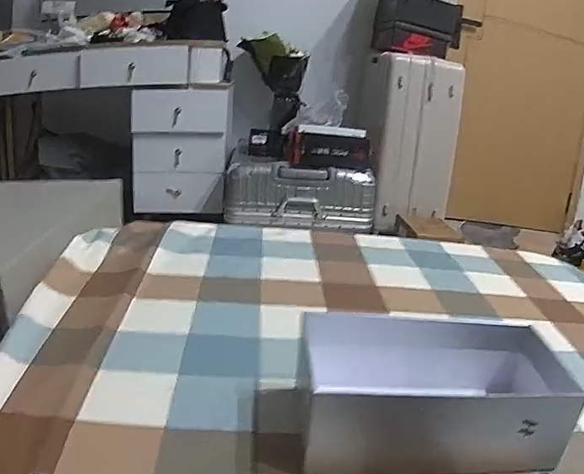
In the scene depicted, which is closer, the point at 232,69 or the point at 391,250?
the point at 391,250

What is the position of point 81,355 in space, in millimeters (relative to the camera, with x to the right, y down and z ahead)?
(-172, 92, 389)

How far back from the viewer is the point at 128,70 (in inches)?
66.40

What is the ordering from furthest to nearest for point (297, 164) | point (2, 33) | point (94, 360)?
point (2, 33), point (297, 164), point (94, 360)

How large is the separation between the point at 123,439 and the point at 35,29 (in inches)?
88.49

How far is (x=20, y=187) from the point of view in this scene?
28.21 inches

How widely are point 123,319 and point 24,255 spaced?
13.2cm

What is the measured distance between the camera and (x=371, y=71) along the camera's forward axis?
6.509ft

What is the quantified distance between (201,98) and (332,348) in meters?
1.552

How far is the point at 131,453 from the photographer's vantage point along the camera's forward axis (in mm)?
292

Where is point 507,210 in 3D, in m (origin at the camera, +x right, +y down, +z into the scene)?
(1.078, -0.164, 2.450)

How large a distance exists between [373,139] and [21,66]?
1.337 metres

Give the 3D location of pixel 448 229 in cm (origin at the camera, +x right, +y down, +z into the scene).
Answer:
(53.8, -3.9, 174.0)

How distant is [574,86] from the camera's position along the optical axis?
2239 millimetres

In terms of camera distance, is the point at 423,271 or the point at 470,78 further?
the point at 470,78

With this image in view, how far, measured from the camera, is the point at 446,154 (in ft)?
5.991

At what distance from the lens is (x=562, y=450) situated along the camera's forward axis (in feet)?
0.964

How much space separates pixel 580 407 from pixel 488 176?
228.0 centimetres

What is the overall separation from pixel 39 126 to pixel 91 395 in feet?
6.813

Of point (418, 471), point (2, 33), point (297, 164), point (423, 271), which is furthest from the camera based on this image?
point (2, 33)

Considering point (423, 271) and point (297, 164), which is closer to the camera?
point (423, 271)

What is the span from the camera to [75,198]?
661mm

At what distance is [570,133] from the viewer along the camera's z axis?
2321 millimetres
